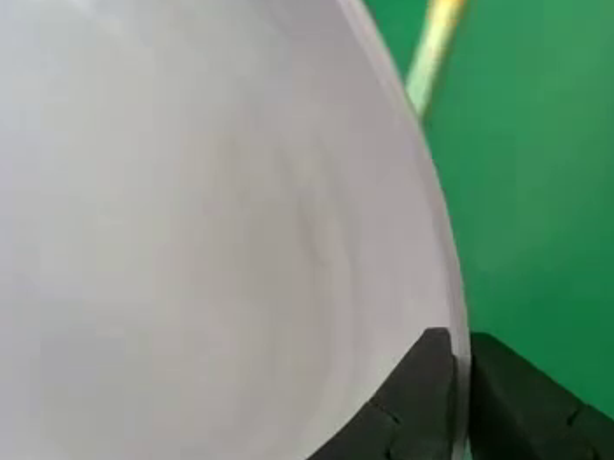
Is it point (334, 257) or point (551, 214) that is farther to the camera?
point (551, 214)

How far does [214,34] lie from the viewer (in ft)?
0.42

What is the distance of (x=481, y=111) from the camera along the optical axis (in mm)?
312

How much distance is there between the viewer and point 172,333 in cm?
14.4

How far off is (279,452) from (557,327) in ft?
0.68

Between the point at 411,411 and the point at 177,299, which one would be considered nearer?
the point at 411,411

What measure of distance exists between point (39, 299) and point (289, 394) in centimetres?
6.6

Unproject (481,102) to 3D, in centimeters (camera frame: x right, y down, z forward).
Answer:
(9.9, -7.3, 31.3)

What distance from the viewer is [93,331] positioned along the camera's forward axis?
149mm

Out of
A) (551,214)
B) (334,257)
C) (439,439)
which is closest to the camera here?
(439,439)

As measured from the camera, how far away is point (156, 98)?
0.14 m

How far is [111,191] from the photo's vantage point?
0.14m

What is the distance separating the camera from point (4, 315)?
0.15 meters

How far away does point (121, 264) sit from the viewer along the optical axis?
0.14 m

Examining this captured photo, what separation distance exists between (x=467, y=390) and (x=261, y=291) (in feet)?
0.20

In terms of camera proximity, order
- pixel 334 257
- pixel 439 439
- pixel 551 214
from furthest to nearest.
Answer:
pixel 551 214
pixel 334 257
pixel 439 439

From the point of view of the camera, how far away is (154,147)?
0.456 feet

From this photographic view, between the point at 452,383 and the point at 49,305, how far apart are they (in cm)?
11.0

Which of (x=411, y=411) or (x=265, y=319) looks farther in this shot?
(x=265, y=319)

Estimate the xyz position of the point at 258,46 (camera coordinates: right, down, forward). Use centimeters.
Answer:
(-1.0, -3.9, 12.6)

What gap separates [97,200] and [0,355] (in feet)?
0.16

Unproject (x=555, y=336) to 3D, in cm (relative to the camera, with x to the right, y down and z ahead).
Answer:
(13.6, 5.9, 29.1)
